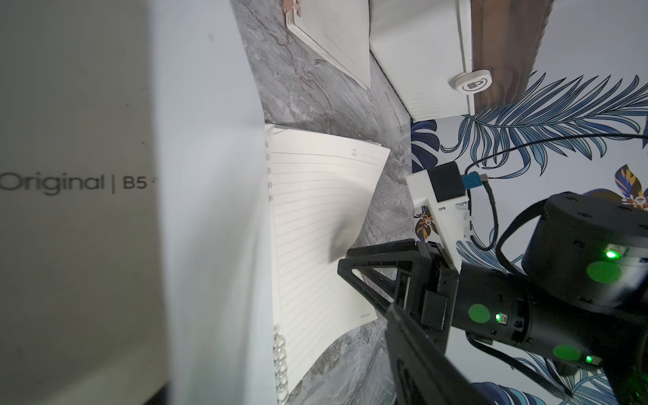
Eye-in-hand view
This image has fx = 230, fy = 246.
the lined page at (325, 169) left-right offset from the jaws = Right: 0.2 inches
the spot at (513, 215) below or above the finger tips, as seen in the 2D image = Above
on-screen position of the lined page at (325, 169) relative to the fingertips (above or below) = Above
